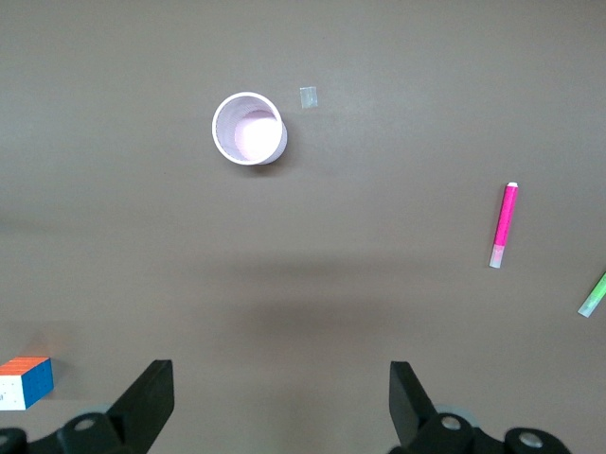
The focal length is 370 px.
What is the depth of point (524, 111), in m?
0.527
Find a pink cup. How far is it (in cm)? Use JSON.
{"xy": [248, 128], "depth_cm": 55.2}
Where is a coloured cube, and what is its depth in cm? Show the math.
Position in the image: (26, 381)
Endpoints: (26, 357), (26, 409)
Size in the image = 409 - 357 = 52 px
Physical size ≈ 8.3 cm
Depth = focal length × physical size / size in the image = 370 × 8.3 / 52 = 59.1 cm
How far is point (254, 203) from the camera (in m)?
0.570
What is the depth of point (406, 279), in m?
0.577
